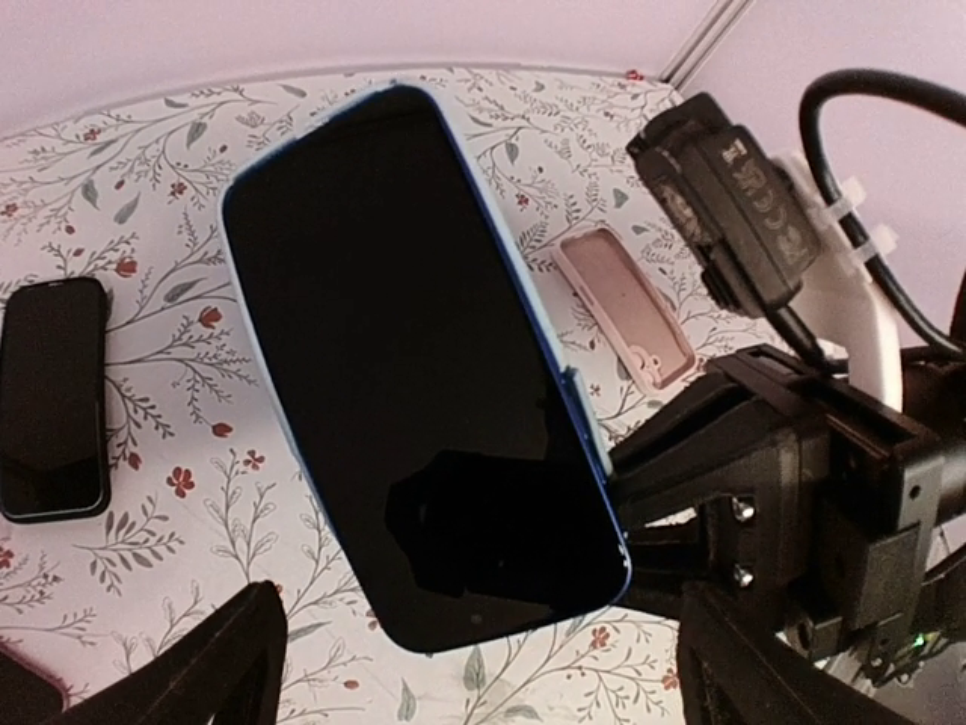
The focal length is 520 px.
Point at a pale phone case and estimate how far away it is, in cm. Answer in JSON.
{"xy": [639, 323], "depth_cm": 41.5}
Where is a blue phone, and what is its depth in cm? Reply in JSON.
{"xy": [433, 411], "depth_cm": 12.2}
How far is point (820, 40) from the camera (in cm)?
48.8
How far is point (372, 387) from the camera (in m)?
0.125
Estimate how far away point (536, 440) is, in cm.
11.8
